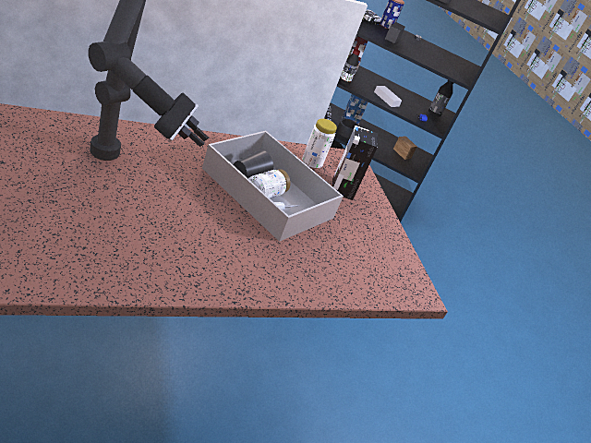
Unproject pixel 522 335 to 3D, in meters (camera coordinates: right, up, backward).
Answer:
(0.929, -0.467, -2.423)

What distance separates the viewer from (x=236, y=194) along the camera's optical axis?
1.465 meters

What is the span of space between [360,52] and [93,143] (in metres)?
1.476

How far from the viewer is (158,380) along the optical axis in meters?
1.763

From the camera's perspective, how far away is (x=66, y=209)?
1.275 metres

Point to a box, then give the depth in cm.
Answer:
[355,161], 155.7 cm

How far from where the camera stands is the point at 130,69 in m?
1.136

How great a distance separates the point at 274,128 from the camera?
7.084 feet

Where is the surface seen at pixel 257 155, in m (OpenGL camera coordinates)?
(-0.097, 0.168, -1.519)

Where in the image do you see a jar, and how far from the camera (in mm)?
(271, 182), 1466 mm

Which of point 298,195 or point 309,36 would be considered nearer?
point 298,195

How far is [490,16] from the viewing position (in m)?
2.314

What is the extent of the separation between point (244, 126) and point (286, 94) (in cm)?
19.1

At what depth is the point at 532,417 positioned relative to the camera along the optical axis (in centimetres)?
209.6

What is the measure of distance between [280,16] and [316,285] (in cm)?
96.5

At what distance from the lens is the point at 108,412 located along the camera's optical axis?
164.4 centimetres

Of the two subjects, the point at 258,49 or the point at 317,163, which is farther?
the point at 258,49

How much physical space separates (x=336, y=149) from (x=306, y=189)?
29.2 cm

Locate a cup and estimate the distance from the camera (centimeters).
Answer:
[255, 163], 150.1 centimeters

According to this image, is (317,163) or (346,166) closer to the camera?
(346,166)
